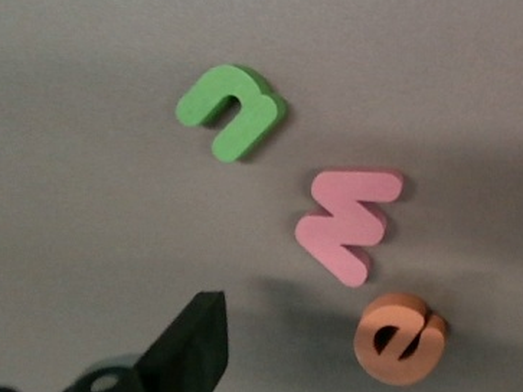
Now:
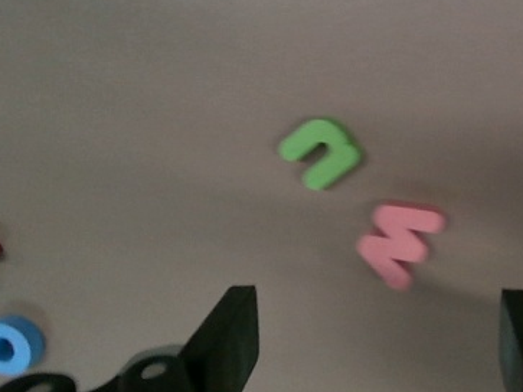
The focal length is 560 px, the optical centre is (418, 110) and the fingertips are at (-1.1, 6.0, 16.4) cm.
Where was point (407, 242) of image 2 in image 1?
[359, 220]
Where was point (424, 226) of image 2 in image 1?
[378, 196]
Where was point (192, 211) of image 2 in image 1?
[78, 211]
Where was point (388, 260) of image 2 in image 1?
[337, 246]
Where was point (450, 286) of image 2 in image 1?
[423, 273]
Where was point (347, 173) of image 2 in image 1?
[269, 135]
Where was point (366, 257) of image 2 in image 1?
[308, 246]
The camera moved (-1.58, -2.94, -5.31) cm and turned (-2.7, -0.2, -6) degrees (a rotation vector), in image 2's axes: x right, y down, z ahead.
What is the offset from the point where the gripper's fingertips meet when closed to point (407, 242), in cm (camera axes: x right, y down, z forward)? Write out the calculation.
Same point in image 1: (359, 220)
Lens distortion: small
Without the rotation = (359, 220) rotated by (2.7, 0.2, 6) degrees = (352, 186)
Disparity in y = 186 - 242 = -56 px
Pixels from centre = 186 - 110 = 76 px
Depth = (focal length * move down - pixels from centre * move ahead) / disparity = (560 * (-2.94) - 76 * (-5.31)) / (-56) = (-1646.4 - (-403.56)) / (-56) = -1242.84 / (-56) = 22.2 cm
Right of the camera = (x - centre x) * depth / focal length = (407 - 418) * 22.2 / 560 = -0.4 cm
Down from the camera = (y - centre y) * depth / focal length = (242 - 110) * 22.2 / 560 = 5.2 cm
Offset = (right, down, depth) - fingertips = (-0.4, 5.2, 22.2) - (-1.1, 6.0, 16.4) = (0.7, -0.8, 5.8) cm
Would the fingertips close on that exact spot? no
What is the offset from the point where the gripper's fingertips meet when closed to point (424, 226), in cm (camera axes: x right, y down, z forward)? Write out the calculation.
Same point in image 1: (378, 196)
Lens distortion: small
Without the rotation = (378, 196) rotated by (2.7, 0.2, 6) degrees = (373, 165)
Disparity in y = 165 - 226 = -61 px
Pixels from centre = 165 - 110 = 55 px
Depth = (focal length * move down - pixels from centre * move ahead) / disparity = (560 * (-2.94) - 55 * (-5.31)) / (-61) = (-1646.4 - (-292.05)) / (-61) = -1354.35 / (-61) = 22.2 cm
Right of the camera = (x - centre x) * depth / focal length = (424 - 418) * 22.2 / 560 = 0.2 cm
Down from the camera = (y - centre y) * depth / focal length = (226 - 110) * 22.2 / 560 = 4.6 cm
Offset = (right, down, depth) - fingertips = (0.2, 4.6, 22.2) - (-1.1, 6.0, 16.4) = (1.3, -1.4, 5.8) cm
Would the fingertips close on that exact spot? no
